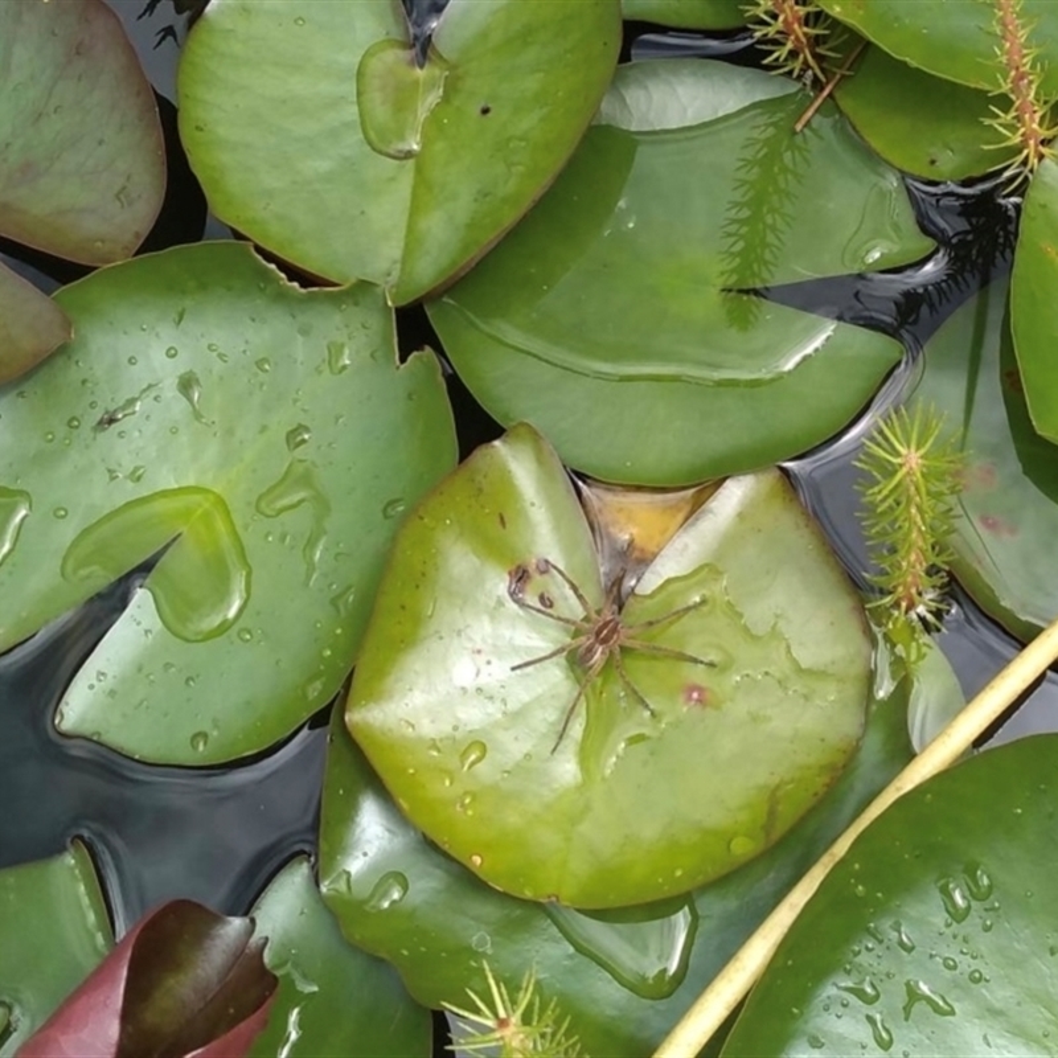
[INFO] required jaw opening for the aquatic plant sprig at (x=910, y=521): 21 mm
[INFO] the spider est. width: 42 mm
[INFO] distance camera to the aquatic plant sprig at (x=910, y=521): 430 mm
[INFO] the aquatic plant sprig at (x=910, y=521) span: 60 mm
